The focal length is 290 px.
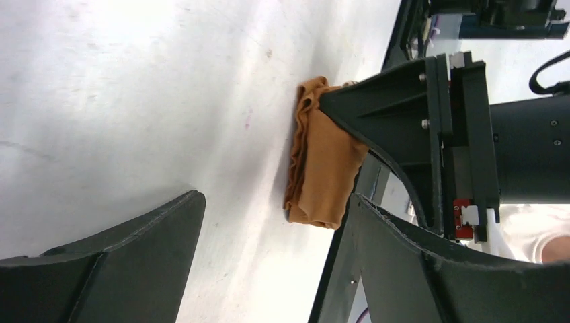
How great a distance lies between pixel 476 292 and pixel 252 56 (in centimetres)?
14.7

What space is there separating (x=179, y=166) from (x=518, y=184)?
16.9cm

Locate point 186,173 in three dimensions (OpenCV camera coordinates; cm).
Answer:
(-4.8, 0.4, 14.4)

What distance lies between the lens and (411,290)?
0.245 feet

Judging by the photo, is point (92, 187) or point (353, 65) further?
point (353, 65)

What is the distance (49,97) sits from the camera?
0.301 feet

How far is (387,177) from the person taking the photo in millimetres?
467

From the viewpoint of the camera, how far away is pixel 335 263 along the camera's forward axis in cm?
36.7

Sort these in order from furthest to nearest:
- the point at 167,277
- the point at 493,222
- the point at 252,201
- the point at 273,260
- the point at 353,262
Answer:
the point at 353,262 → the point at 273,260 → the point at 252,201 → the point at 493,222 → the point at 167,277

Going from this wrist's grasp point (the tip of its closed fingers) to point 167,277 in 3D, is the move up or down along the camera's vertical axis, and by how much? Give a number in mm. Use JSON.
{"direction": "down", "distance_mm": 25}

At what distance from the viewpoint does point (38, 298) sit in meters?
0.054

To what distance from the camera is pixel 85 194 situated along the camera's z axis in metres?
0.107

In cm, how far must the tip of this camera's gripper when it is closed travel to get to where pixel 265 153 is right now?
5.1

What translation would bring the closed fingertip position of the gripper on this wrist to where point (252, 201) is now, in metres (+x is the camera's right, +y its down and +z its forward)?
(-0.015, 0.007, 0.044)

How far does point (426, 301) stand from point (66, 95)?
0.401 ft

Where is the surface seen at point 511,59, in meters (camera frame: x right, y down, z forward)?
(1.589, -0.736, 2.002)

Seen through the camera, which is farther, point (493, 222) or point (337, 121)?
point (337, 121)

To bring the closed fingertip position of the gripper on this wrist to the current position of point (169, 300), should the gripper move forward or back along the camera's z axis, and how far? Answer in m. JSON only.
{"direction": "back", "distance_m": 0.039}

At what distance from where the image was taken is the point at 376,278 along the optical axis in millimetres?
103

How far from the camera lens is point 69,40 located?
9.2 cm

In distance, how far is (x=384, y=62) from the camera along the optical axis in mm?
358

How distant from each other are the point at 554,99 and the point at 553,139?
0.025 m

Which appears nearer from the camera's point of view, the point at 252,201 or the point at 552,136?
the point at 552,136

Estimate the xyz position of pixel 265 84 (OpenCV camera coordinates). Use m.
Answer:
(-0.011, -0.049, 0.176)

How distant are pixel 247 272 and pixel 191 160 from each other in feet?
0.341

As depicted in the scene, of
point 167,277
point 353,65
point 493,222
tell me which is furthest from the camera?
point 353,65

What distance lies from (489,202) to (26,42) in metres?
0.187
